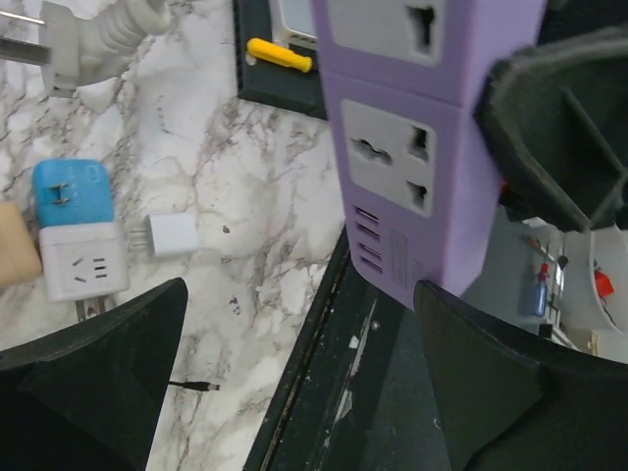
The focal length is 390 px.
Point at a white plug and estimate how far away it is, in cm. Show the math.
Position in the image: (83, 255)
Endpoints: (80, 224), (88, 297)
Size in pixels = sqrt((88 - 80)**2 + (297 - 224)**2) = 73 px
Actual size ~ 5.7 cm
Distance = focal length * actual size / size in pixels = 390 * 5.7 / 73 = 30.5 cm
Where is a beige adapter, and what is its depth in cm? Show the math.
Position in the image: (21, 264)
Endpoints: (21, 213), (21, 282)
Size in pixels = 282 - 213 = 69 px
Actual size ~ 5.0 cm
Distance = focal length * actual size / size in pixels = 390 * 5.0 / 69 = 28.3 cm
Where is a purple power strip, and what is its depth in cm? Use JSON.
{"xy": [404, 245], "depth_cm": 13.9}
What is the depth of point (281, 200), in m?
0.478
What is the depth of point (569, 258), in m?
0.978
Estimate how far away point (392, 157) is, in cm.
11.5
